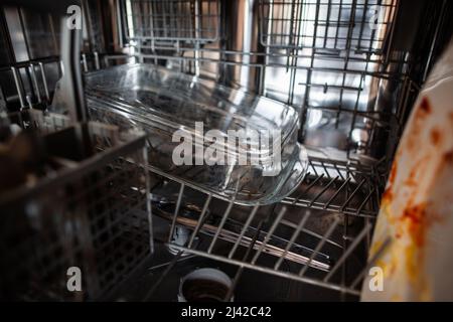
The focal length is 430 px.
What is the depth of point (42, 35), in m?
0.666
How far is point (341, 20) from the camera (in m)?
0.688
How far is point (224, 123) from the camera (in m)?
0.695
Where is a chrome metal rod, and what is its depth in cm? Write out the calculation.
Position in the image: (176, 211)
Edge pixels: (169, 242), (183, 183)
Apparent size = √((183 − 169)² + (242 − 183)²) = 61 px
True size ≈ 6.7 cm
Distance from the camera = focal length × true size / apparent size = 430 × 6.7 / 61 = 47.2 cm
